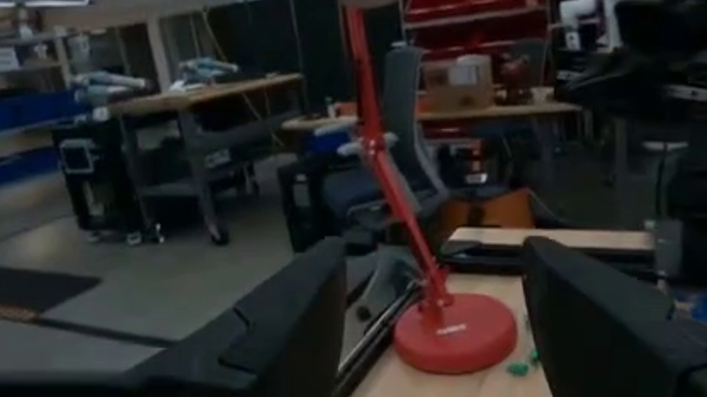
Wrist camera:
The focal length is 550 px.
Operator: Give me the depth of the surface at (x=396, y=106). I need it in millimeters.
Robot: 2499 millimeters
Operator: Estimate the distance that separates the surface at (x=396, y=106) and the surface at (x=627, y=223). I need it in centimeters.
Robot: 137.6 centimeters
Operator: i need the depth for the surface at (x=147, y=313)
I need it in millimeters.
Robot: 2933 millimeters
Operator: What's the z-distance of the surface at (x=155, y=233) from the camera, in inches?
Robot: 159.4 inches
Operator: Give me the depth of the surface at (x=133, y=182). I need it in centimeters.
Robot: 394.8 centimeters
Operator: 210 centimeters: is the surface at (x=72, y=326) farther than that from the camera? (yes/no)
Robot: yes
